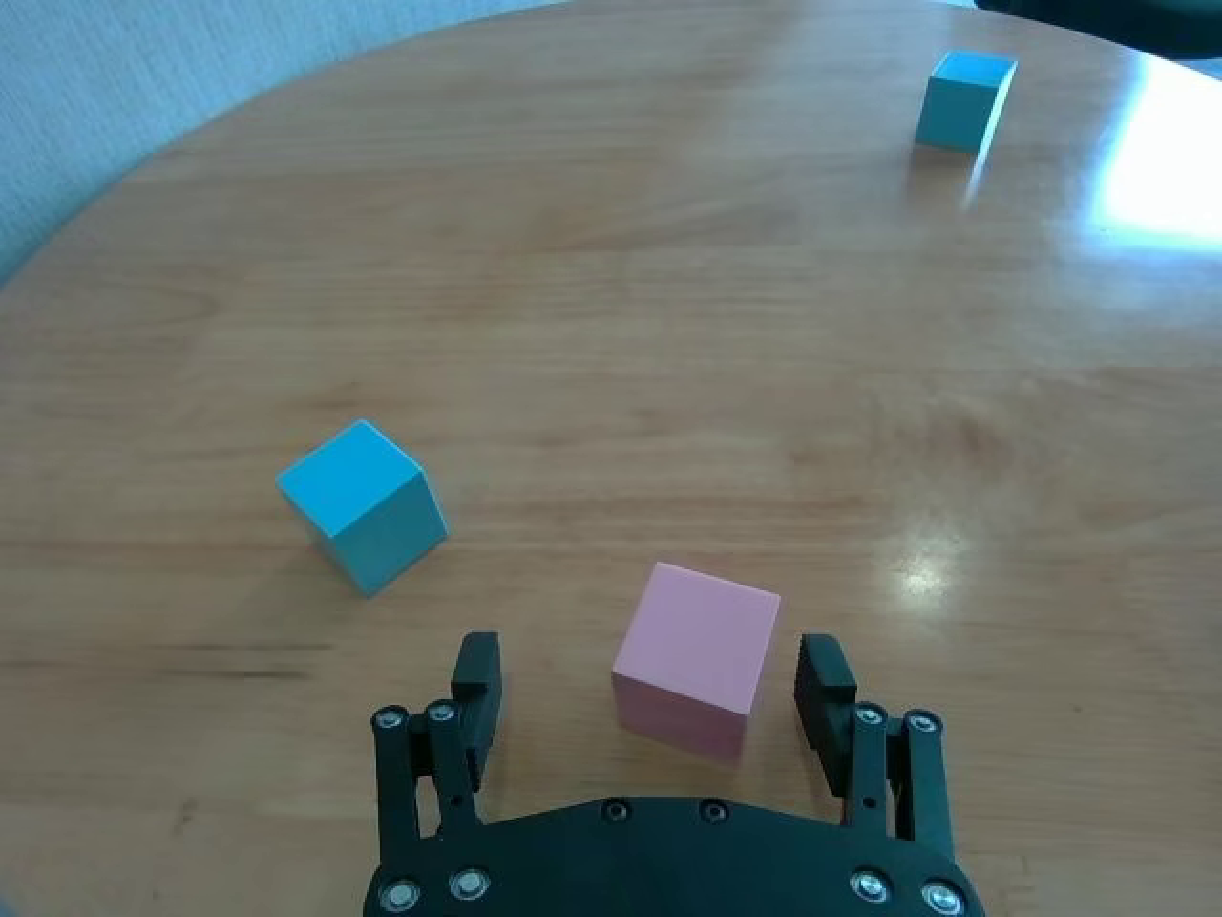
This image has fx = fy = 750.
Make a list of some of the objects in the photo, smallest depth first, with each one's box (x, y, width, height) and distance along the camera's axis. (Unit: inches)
1. pink cube: [613, 564, 168, 196], 6.2 in
2. blue cube: [277, 420, 170, 176], 7.7 in
3. blue cube: [916, 52, 102, 101], 12.9 in

